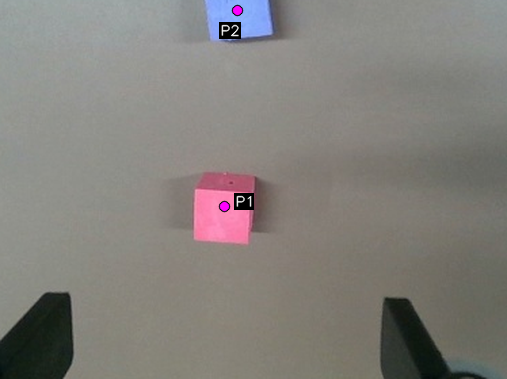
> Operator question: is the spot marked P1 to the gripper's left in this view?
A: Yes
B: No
A: Yes
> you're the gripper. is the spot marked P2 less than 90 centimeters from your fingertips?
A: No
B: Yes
B: Yes
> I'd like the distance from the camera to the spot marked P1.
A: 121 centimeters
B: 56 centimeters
B: 56 centimeters
